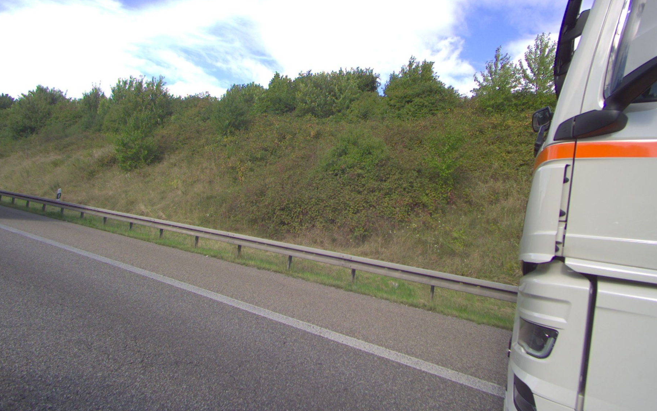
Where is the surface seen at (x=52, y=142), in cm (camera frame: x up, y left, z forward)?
(727, 3344, 4338)

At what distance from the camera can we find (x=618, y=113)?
177 centimetres

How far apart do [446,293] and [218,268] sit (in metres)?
6.25

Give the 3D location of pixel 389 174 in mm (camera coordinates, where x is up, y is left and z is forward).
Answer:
(1247, -2640, 15446)

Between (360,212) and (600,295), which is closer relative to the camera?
(600,295)

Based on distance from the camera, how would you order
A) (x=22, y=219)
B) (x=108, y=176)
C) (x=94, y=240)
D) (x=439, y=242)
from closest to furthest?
(x=94, y=240)
(x=439, y=242)
(x=22, y=219)
(x=108, y=176)

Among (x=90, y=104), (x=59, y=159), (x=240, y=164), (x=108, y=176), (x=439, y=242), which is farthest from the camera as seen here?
(x=90, y=104)

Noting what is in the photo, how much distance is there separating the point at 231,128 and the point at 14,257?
892 inches

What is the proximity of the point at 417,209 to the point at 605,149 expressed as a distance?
12248 millimetres

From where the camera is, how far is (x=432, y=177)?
54.0 ft

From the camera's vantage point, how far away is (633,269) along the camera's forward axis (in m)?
1.75

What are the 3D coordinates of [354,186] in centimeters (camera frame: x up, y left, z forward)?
(75, -113, 1535)

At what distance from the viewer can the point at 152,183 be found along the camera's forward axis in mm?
23244

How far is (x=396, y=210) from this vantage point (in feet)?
45.1

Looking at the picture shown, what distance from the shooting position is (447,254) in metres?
11.6

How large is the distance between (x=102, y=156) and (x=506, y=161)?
101ft

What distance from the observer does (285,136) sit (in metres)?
24.9

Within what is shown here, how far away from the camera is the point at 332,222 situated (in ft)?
47.2

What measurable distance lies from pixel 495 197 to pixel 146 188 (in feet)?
67.5

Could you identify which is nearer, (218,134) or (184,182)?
(184,182)

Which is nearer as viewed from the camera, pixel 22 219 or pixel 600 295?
pixel 600 295

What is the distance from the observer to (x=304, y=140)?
21.1m

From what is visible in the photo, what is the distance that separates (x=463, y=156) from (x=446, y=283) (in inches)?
323
